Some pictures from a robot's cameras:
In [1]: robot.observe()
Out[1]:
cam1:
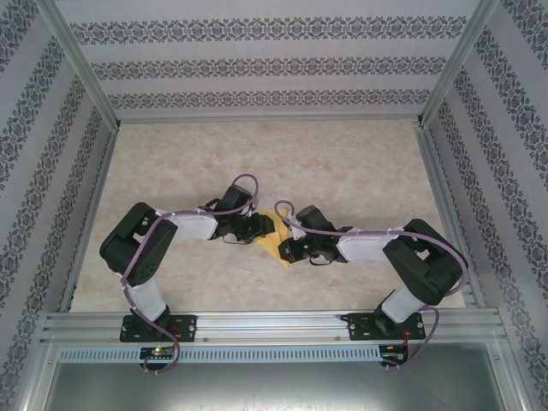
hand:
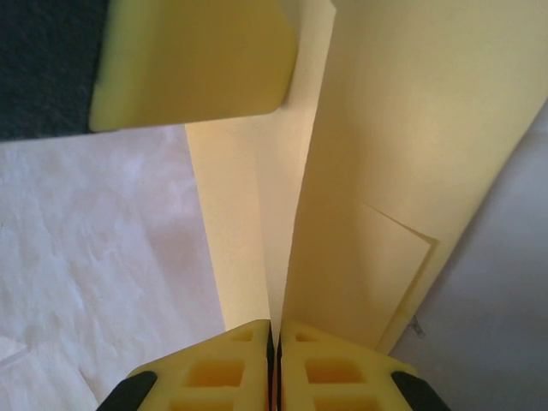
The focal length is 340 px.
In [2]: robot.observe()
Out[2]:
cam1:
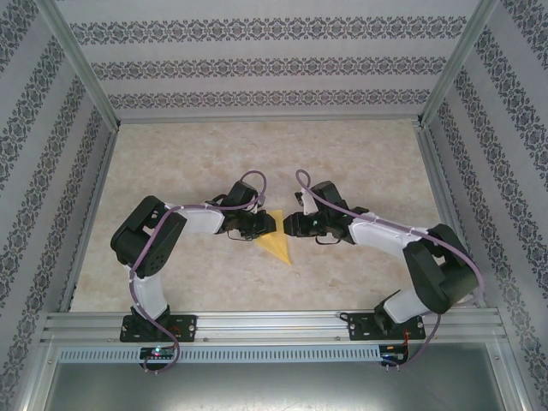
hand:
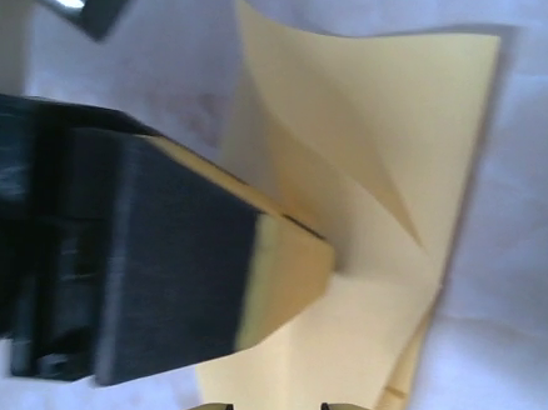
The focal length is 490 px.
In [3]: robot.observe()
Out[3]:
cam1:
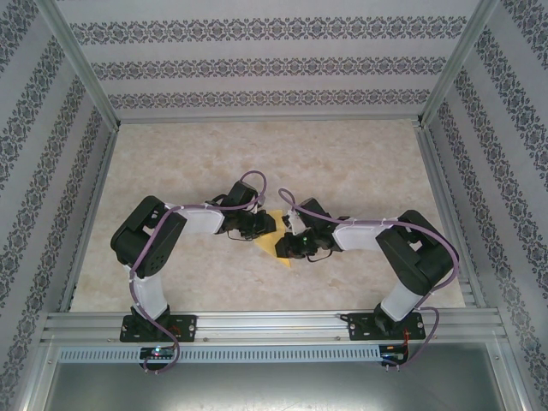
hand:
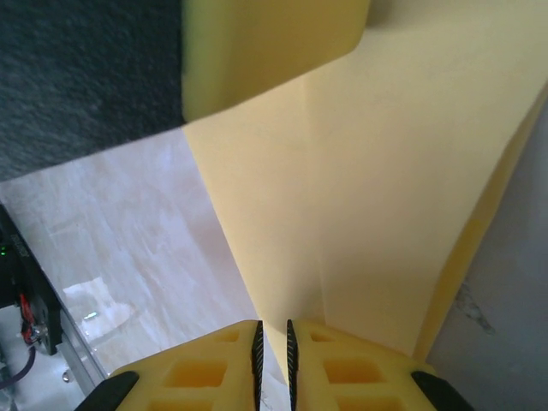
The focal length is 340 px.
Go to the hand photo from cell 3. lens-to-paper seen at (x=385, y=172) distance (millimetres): 72
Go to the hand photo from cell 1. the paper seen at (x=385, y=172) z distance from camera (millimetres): 78
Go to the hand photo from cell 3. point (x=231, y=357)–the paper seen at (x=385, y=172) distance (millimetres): 51
